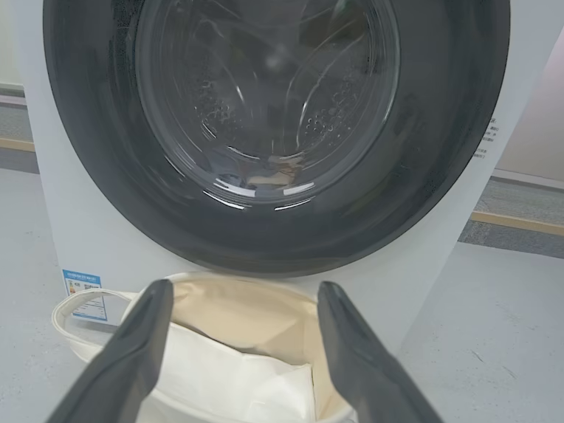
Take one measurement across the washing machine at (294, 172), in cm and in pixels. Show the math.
Physical size: about 59.9 cm
Endpoints: (40, 172), (491, 172)
Size in the image = 491 - 40 = 451 px
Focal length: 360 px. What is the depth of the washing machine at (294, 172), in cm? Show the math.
Depth = focal length * physical size / size in the image = 360 * 59.9 / 451 = 47.8 cm
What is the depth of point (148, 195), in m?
0.482
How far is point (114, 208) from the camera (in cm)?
52.9
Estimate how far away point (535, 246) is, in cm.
118.1
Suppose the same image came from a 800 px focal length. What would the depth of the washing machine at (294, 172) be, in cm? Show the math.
Depth = focal length * physical size / size in the image = 800 * 59.9 / 451 = 106.3 cm
